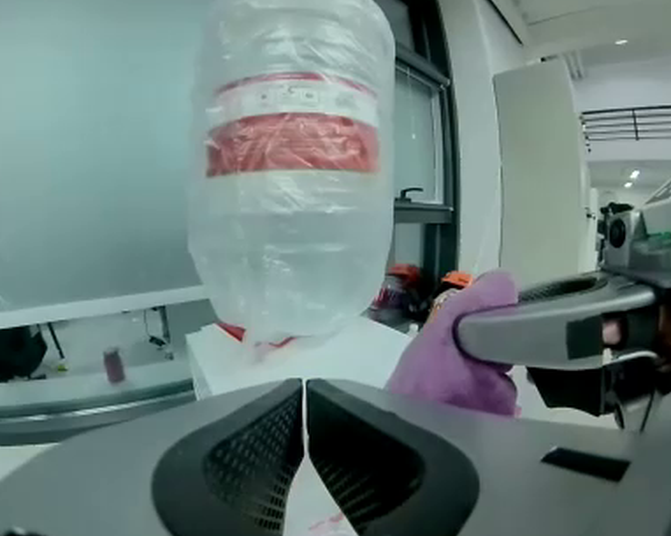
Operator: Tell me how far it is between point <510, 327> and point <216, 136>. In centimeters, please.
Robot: 28.1 cm
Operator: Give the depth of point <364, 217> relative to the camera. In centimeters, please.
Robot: 28.0 cm
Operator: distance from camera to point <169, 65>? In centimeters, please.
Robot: 59.4 cm
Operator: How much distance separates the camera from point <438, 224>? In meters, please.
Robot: 1.597 m
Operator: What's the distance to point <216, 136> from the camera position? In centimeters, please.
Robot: 22.9 cm
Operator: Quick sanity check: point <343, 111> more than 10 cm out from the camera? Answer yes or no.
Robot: Yes
